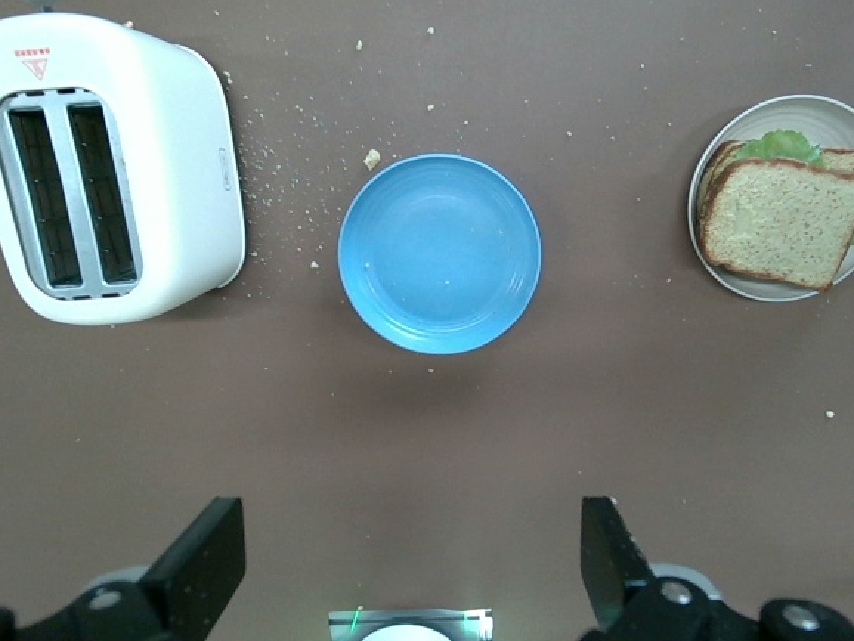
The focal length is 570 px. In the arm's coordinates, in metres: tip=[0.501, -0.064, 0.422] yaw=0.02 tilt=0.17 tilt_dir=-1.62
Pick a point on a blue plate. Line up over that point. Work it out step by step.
Blue plate: at (441, 242)
Spot straight below the gripper: (445, 248)
Gap right in the picture ≈ -0.005 m
Gap up in the picture ≈ 0.006 m
Picture right, in the arm's axes = (cos(yaw), sin(yaw)) = (cos(0.02), sin(0.02)) = (1.000, 0.020)
Picture up, in the arm's axes = (-sin(yaw), cos(yaw)) = (-0.020, 1.000)
Move = gap right · picture right + gap up · picture up = -0.005 · (1.000, 0.020) + 0.006 · (-0.020, 1.000) = (-0.005, 0.006) m
Goal = tip + move = (0.501, -0.064) + (-0.005, 0.006) = (0.496, -0.058) m
Distance to move = √((-0.005)² + 0.006²) = 0.008 m
Lined up before the move (within 0.02 m)? 0.008 < 0.02, so yes
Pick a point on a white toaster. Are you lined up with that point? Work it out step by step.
White toaster: at (102, 138)
Spot straight below the gripper: (445, 248)
Gap right in the picture ≈ -0.252 m
Gap up in the picture ≈ 0.112 m
Picture right, in the arm's axes = (cos(yaw), sin(yaw)) = (cos(0.02), sin(0.02)) = (1.000, 0.020)
Picture up, in the arm's axes = (-sin(yaw), cos(yaw)) = (-0.020, 1.000)
Move = gap right · picture right + gap up · picture up = -0.252 · (1.000, 0.020) + 0.112 · (-0.020, 1.000) = (-0.254, 0.107) m
Goal = tip + move = (0.501, -0.064) + (-0.254, 0.107) = (0.247, 0.043) m
Distance to move = √((-0.254)² + 0.107²) = 0.276 m
Lined up (within 0.02 m)? 0.276 ≥ 0.02, so no
